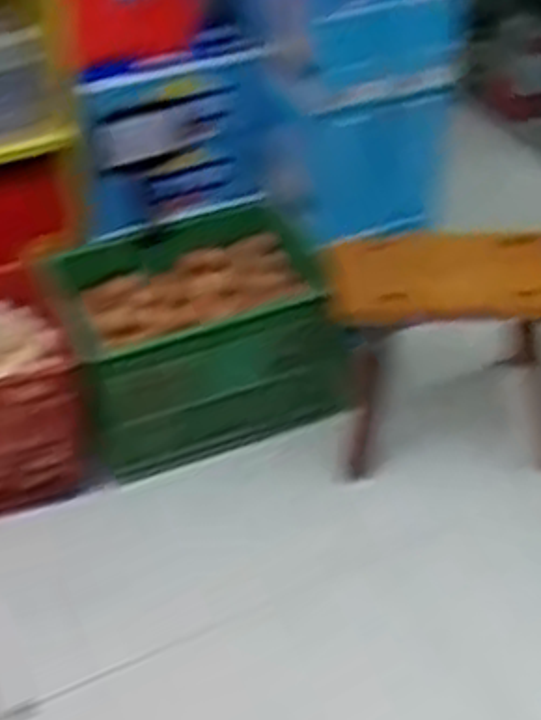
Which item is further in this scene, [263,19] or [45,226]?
[45,226]

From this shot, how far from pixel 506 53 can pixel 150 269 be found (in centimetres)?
108.8

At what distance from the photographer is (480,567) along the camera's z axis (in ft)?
6.29

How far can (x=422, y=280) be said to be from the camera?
189.6 cm

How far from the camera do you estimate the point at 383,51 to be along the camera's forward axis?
1.79 m

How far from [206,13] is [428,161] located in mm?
475

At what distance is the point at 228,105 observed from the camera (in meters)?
1.90

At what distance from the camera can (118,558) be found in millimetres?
1904

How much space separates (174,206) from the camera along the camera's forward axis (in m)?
1.98

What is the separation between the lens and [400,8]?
1.74 m

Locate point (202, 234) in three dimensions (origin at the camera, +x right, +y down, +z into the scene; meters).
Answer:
(-0.117, -0.217, 2.009)

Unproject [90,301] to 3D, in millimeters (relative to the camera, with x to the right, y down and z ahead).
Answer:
(-296, -97, 1923)

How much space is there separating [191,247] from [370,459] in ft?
1.54

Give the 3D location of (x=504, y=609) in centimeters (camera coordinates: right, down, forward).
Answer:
(37.2, 39.5, 190.8)

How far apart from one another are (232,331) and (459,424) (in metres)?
0.41

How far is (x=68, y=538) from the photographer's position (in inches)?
74.27

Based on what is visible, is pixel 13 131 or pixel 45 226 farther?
pixel 45 226

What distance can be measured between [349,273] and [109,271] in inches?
16.50

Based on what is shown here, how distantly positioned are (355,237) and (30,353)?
58.8 cm

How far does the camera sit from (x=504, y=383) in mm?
1909
